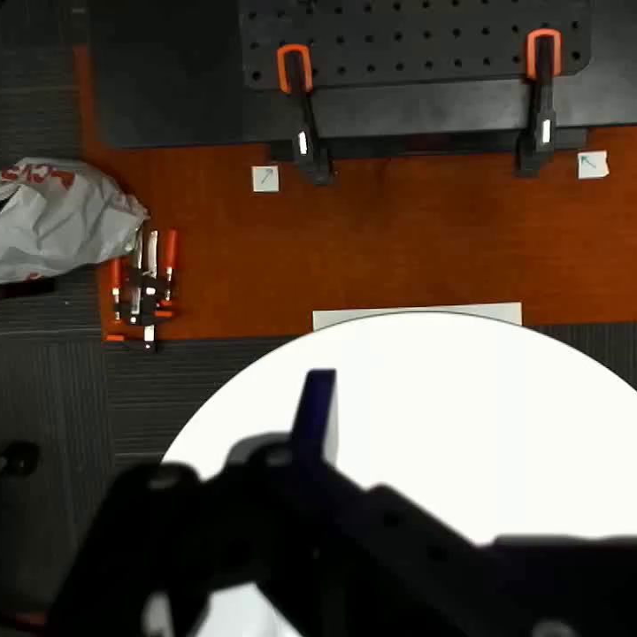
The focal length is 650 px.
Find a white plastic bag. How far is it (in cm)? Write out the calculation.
Pixel: (30, 226)
Opposite edges: (6, 168), (35, 278)
Size in pixels = sqrt((35 - 6)**2 + (278 - 168)**2) = 114 px
True size ~ 21.4 cm
Depth = focal length * true size / size in pixels = 650 * 21.4 / 114 = 122.0 cm
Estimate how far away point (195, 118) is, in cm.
59.9
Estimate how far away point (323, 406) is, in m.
0.136
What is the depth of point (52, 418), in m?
1.411
